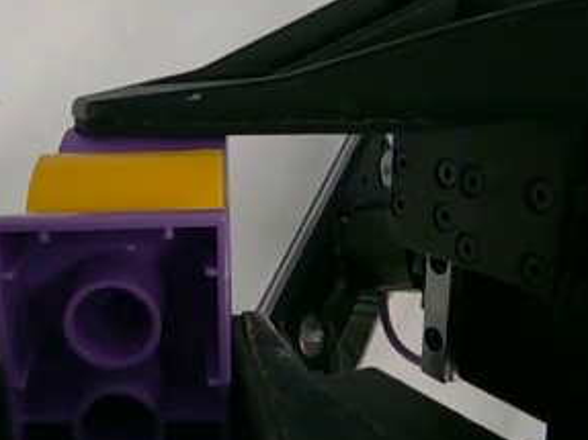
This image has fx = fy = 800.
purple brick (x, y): (121, 430)
